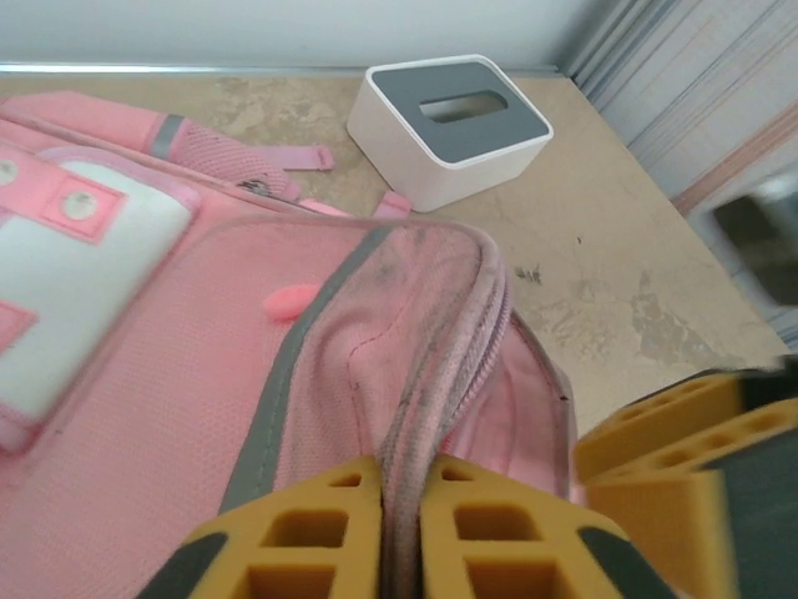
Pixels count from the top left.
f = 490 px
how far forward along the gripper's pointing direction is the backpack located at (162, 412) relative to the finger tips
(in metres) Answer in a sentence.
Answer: The gripper's remaining advance to be level with the backpack located at (162, 412) is 0.097m.
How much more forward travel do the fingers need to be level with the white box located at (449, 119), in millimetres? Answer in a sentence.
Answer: The axial distance from the jaws to the white box located at (449, 119) is 410mm.
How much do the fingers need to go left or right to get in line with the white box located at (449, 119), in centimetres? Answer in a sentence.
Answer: The lateral offset of the white box located at (449, 119) from the gripper fingertips is 4.2cm to the right.
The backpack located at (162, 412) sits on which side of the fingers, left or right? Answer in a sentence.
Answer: The backpack located at (162, 412) is positioned to the gripper's left.
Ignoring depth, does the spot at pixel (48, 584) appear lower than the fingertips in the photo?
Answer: Yes.
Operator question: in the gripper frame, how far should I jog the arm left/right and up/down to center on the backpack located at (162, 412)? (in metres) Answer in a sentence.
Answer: Aligning the claw with the backpack located at (162, 412) in gripper coordinates takes 0.104m to the left and 0.064m down.
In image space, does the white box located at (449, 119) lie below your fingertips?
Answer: No.
